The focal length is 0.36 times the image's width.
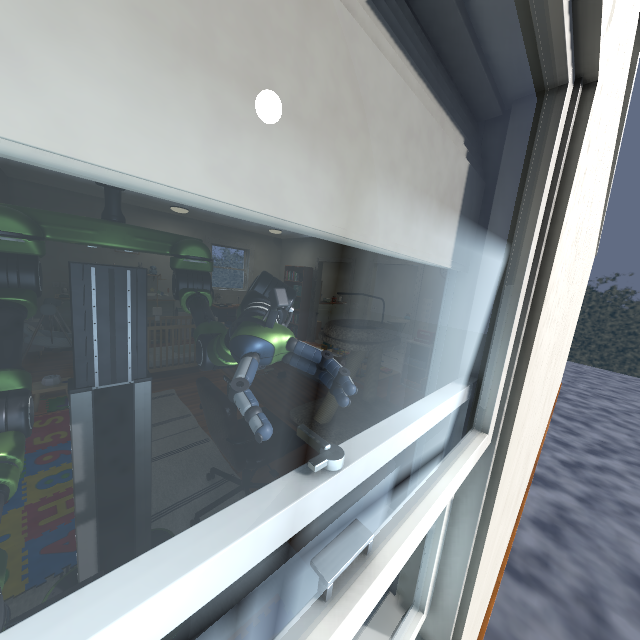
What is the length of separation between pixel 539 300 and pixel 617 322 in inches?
1282.17

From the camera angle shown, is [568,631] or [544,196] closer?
[544,196]

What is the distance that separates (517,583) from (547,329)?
6964 millimetres

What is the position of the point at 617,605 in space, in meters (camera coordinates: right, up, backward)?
(5.286, -5.073, -4.545)

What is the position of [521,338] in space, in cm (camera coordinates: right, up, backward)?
(43.3, -4.0, -55.0)

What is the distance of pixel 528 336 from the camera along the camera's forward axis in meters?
0.558

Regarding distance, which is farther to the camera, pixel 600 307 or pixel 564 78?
pixel 600 307

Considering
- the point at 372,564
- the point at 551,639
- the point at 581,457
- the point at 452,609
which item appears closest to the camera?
the point at 372,564

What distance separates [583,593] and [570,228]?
782.9 centimetres

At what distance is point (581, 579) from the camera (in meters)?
4.914

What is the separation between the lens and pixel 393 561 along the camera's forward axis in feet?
0.914

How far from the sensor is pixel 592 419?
12052 millimetres

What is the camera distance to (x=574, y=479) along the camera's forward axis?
7735 millimetres

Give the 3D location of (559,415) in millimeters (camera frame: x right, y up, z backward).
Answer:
(11330, -4518, -12101)

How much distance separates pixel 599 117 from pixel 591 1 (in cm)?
40.0

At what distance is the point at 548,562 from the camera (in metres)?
5.170

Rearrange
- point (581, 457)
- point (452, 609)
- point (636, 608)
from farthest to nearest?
point (581, 457)
point (636, 608)
point (452, 609)

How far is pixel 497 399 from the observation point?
1.784ft

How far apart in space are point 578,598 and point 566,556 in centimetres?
90.1

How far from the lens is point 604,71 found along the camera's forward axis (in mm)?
513

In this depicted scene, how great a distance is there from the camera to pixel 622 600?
4632 millimetres

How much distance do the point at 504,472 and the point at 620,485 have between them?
12013mm

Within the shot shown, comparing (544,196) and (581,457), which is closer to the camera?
(544,196)
